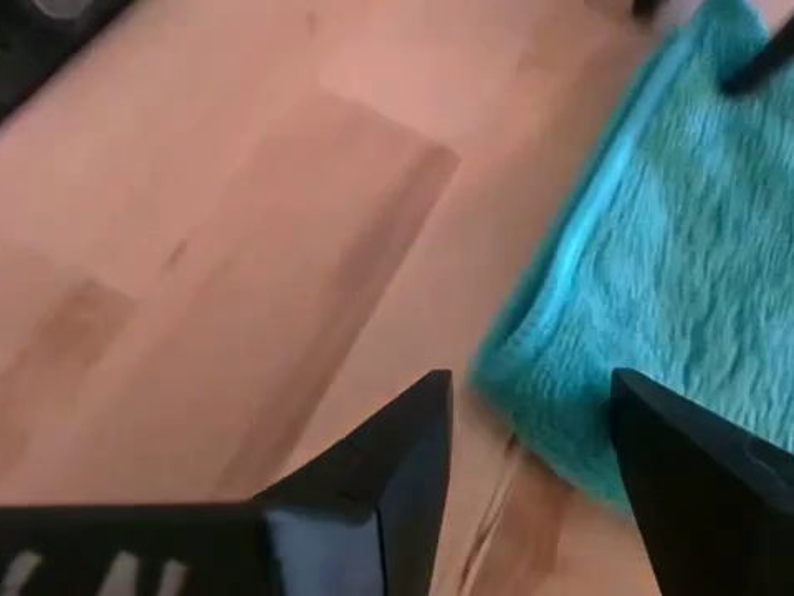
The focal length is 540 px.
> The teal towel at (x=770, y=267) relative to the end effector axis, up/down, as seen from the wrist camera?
1.5 cm up.
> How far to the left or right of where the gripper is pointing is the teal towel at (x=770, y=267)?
6.6 cm right.
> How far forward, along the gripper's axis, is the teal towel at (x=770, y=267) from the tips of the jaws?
3.9 cm.
